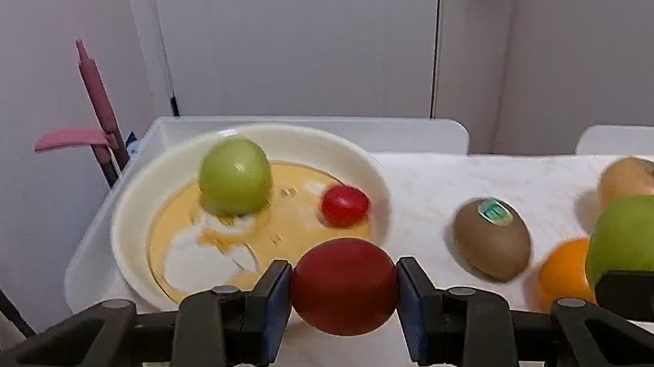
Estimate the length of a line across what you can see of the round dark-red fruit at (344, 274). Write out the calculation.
True span ≈ 2.8 cm
Edges: (344, 238), (344, 335)
Apparent span = 335 - 238 = 97 px
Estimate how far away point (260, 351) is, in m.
0.103
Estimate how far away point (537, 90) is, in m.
1.052
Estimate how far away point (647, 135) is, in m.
0.407
